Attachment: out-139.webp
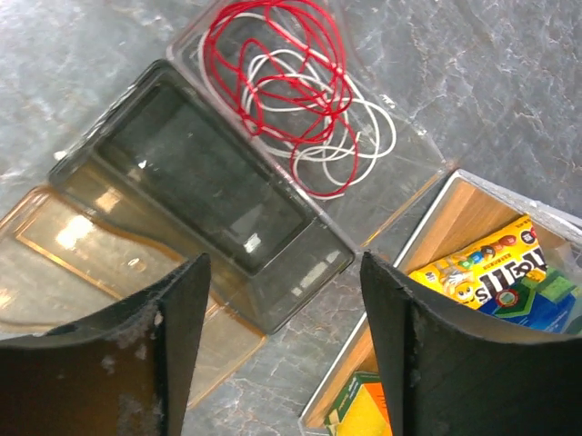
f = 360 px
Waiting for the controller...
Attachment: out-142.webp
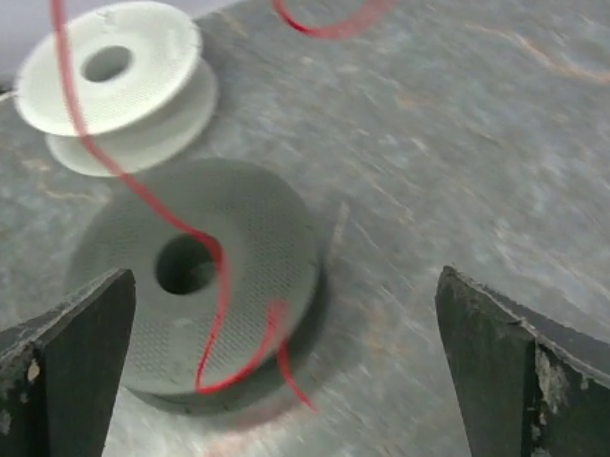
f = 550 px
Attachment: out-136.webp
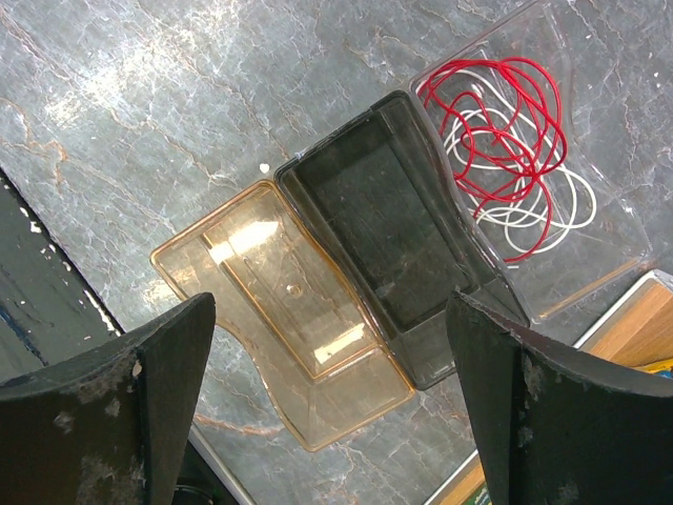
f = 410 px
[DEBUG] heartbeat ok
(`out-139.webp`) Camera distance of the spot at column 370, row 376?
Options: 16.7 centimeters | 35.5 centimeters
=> 35.5 centimeters
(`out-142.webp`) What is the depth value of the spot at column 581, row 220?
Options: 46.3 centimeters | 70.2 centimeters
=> 46.3 centimeters
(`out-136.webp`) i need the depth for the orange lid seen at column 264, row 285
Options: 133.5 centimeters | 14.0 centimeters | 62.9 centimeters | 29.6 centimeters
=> 29.6 centimeters
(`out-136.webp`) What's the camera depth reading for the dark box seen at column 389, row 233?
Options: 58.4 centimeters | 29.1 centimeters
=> 29.1 centimeters
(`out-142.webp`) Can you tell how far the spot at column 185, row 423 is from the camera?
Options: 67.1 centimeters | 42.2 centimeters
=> 42.2 centimeters
